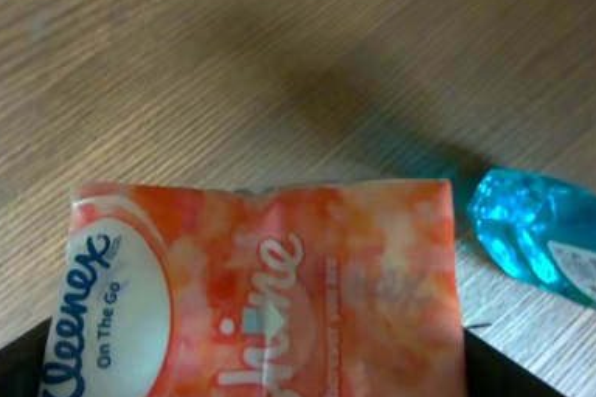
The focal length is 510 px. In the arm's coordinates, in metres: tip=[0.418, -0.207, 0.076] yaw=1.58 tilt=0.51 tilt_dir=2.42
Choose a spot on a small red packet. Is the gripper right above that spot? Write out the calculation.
Small red packet: at (258, 314)
Spot straight below the gripper: (250, 343)
Offset right in the image ≈ -0.005 m
Offset up in the image ≈ 0.012 m
Image right, in the arm's axes = (cos(yaw), sin(yaw)) = (cos(1.58), sin(1.58)) = (-0.009, 1.000)
Image up, in the arm's axes = (-sin(yaw), cos(yaw)) = (-1.000, -0.009)
Move = offset right × image right + offset up × image up = -0.005 × (-0.009, 1.000) + 0.012 × (-1.000, -0.009) = (-0.012, -0.005) m
Target = tip + move = (0.418, -0.207) + (-0.012, -0.005) = (0.406, -0.212) m
Distance to move = √((-0.012)² + (-0.005)²) = 0.013 m
Lined up (within 0.02 m)? 0.013 < 0.02, so yes
